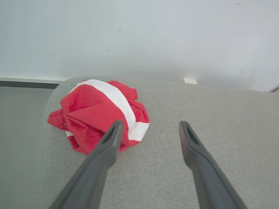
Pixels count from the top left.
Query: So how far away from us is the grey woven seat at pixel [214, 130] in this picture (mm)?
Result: 322 mm.
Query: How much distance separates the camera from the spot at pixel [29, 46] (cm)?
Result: 52.4 cm.
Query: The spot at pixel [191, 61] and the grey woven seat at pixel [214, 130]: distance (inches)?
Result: 14.5 in.
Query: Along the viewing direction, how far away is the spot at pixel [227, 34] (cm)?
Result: 49.5 cm.
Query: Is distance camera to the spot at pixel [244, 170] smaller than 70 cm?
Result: Yes.
